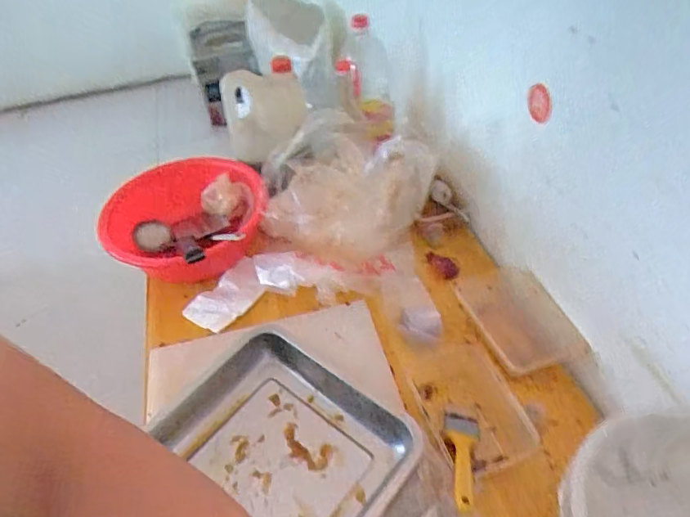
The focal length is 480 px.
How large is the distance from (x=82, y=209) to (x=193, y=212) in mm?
190

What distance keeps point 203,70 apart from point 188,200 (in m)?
1.574

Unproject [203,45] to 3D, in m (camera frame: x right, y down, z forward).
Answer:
(-0.618, -0.933, 2.113)

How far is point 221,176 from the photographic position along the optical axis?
0.910 metres

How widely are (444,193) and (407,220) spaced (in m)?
0.169

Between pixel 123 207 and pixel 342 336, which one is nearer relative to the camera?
pixel 342 336

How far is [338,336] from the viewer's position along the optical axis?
752 mm

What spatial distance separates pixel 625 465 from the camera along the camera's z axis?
453 millimetres

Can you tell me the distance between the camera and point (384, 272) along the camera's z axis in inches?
30.48

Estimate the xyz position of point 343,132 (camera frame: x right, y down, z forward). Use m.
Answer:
(-0.002, -0.225, 0.863)

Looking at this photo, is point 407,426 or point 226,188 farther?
point 226,188

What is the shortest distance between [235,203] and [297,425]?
45.2 centimetres

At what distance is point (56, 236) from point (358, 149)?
0.551 meters

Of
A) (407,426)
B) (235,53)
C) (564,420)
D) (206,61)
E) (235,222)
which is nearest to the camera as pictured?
(407,426)

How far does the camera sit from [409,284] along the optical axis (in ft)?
2.475

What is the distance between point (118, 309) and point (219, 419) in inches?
11.23

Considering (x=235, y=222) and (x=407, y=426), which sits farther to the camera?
(x=235, y=222)

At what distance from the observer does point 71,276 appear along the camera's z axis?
0.823 metres

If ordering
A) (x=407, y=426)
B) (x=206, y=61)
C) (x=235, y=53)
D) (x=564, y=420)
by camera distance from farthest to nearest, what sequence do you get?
(x=206, y=61) > (x=235, y=53) > (x=564, y=420) > (x=407, y=426)

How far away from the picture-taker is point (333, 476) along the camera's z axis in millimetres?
592

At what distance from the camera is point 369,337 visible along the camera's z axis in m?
0.742

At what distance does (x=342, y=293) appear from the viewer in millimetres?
784

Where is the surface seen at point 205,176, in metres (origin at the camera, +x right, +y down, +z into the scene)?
(-0.271, -0.160, 0.939)
